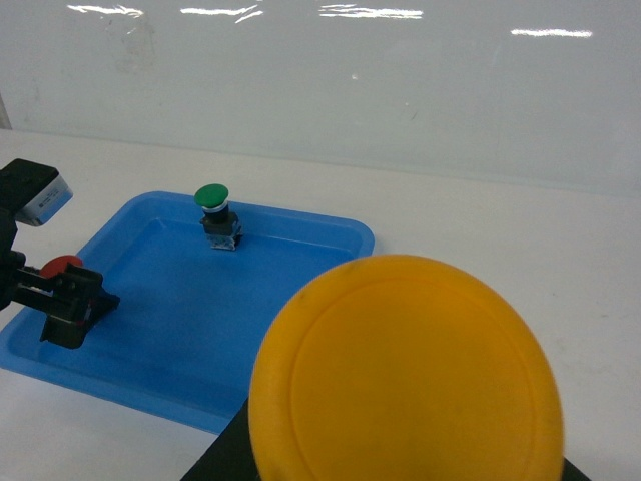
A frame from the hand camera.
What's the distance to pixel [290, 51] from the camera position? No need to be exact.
approximately 57 cm
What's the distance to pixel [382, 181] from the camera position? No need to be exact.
approximately 57 cm
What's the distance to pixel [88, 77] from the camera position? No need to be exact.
approximately 69 cm
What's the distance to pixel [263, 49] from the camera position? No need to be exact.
approximately 58 cm
